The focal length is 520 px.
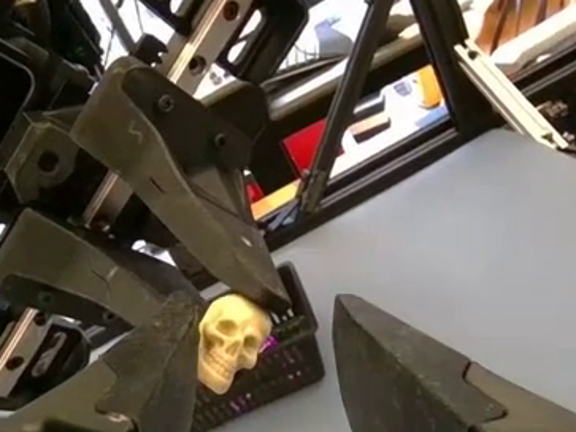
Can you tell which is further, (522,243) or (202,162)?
(522,243)

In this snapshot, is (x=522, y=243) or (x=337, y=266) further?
(x=337, y=266)

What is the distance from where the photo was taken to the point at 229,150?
171mm

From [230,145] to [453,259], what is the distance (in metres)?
0.324

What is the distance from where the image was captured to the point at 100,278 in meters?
0.137

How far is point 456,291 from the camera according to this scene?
1.356 ft

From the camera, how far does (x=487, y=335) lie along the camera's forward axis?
0.364m

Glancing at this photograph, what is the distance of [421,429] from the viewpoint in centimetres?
7.1

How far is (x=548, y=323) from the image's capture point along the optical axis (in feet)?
1.159

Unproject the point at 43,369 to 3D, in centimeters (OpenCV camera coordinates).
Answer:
(-9.5, 6.0, 18.6)

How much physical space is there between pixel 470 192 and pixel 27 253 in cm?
46.1

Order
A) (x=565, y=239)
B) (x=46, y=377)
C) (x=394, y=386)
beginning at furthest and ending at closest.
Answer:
(x=565, y=239) > (x=46, y=377) > (x=394, y=386)

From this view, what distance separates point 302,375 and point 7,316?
24.9cm

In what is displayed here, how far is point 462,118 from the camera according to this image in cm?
62.1

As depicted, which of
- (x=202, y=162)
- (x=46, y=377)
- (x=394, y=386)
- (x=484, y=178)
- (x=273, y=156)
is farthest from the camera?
(x=273, y=156)

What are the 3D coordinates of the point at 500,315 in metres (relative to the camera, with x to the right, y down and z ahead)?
(0.143, 0.068, 0.375)

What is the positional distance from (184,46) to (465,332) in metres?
0.292

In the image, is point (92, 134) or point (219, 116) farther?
point (219, 116)

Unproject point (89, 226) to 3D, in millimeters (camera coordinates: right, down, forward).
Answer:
(-66, 3, 164)

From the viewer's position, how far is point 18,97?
15.6 centimetres

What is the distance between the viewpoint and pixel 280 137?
0.970 m

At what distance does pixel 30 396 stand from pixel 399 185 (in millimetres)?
489

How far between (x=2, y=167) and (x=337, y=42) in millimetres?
1036
